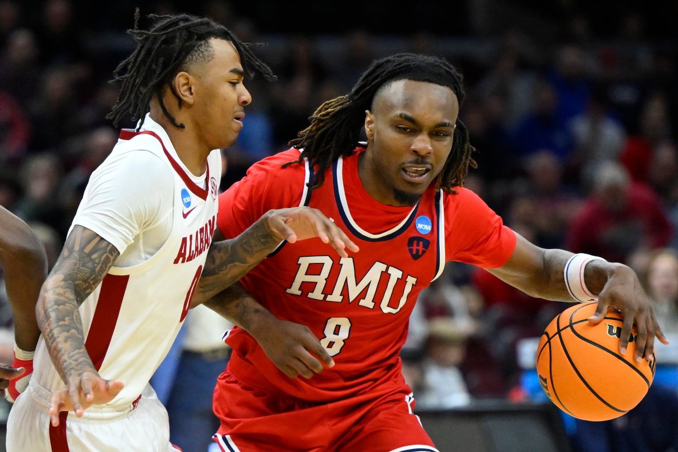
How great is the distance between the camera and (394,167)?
6266mm

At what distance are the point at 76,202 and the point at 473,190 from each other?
481 cm

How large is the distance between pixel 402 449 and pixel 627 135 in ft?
44.4

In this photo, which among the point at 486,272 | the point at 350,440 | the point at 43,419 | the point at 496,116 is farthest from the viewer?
the point at 496,116

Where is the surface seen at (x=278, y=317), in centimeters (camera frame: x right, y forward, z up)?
(-23, 659, -35)

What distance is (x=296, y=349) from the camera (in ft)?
19.8

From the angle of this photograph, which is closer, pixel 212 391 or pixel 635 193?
pixel 212 391

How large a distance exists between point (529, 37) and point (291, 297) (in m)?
16.2

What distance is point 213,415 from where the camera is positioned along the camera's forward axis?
9.73 meters

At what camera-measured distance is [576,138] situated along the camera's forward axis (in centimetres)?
1887

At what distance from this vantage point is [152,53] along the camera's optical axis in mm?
5754

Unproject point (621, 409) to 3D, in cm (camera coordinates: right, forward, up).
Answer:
(107, 648, -69)

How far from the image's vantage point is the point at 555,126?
19109 millimetres

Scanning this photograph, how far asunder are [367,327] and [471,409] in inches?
146

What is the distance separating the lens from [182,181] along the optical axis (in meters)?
5.52

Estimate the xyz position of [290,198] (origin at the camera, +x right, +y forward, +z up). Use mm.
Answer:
(-181, 6410, 103)

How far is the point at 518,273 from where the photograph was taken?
23.9ft

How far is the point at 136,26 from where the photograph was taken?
6055mm

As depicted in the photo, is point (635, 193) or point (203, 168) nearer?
point (203, 168)

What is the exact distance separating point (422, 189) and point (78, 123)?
1022cm

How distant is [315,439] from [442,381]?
6352mm

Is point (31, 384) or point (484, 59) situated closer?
point (31, 384)

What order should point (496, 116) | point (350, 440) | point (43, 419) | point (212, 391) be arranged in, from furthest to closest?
point (496, 116)
point (212, 391)
point (350, 440)
point (43, 419)
